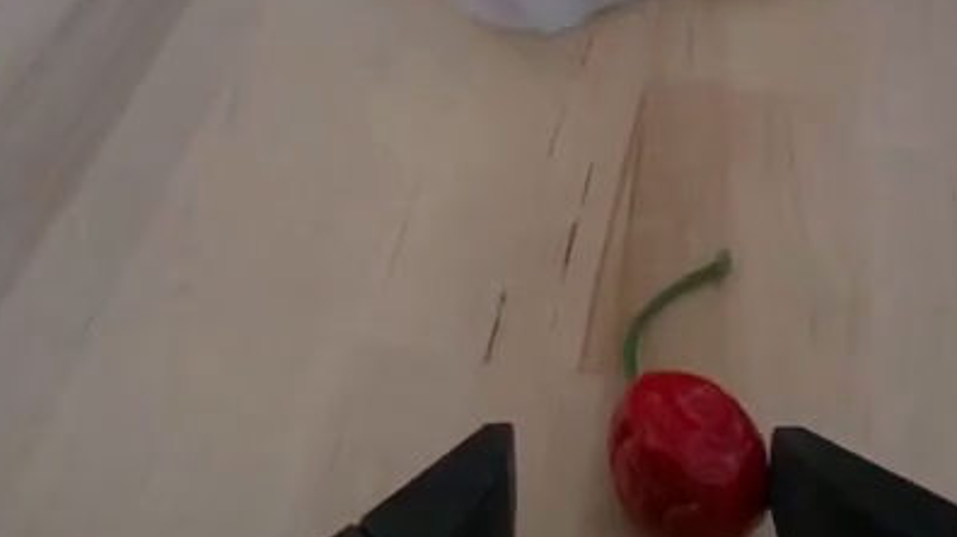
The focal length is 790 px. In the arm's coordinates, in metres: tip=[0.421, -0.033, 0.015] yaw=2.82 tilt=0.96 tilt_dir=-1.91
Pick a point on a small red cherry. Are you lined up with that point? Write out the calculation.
Small red cherry: at (687, 455)
Spot straight below the gripper: (643, 470)
Error right in the image: about 0.005 m
Error up in the image: about 0.000 m
Image right, in the arm's axes = (cos(yaw), sin(yaw)) = (cos(2.82), sin(2.82)) = (-0.949, 0.316)
Image up, in the arm's axes = (-sin(yaw), cos(yaw)) = (-0.316, -0.949)
Move = error right * image right + error up * image up = 0.005 * (-0.949, 0.316) + 0.000 * (-0.316, -0.949) = (-0.005, 0.002) m
Goal = tip + move = (0.421, -0.033) + (-0.005, 0.002) = (0.416, -0.031) m
Length of the move = sqrt((-0.005)^2 + 0.002^2) = 0.005 m
Lined up (within 0.02 m)? 0.005 < 0.02, so yes
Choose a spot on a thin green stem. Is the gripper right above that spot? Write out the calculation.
Thin green stem: at (651, 305)
Spot straight below the gripper: (643, 470)
Error right in the image: about 0.005 m
Error up in the image: about 0.040 m
Image right, in the arm's axes = (cos(yaw), sin(yaw)) = (cos(2.82), sin(2.82)) = (-0.949, 0.316)
Image up, in the arm's axes = (-sin(yaw), cos(yaw)) = (-0.316, -0.949)
Move = error right * image right + error up * image up = 0.005 * (-0.949, 0.316) + 0.040 * (-0.316, -0.949) = (-0.017, -0.036) m
Goal = tip + move = (0.421, -0.033) + (-0.017, -0.036) = (0.404, -0.069) m
Length of the move = sqrt((-0.017)^2 + (-0.036)^2) = 0.040 m
Lined up (within 0.02 m)? 0.040 >= 0.02, so no
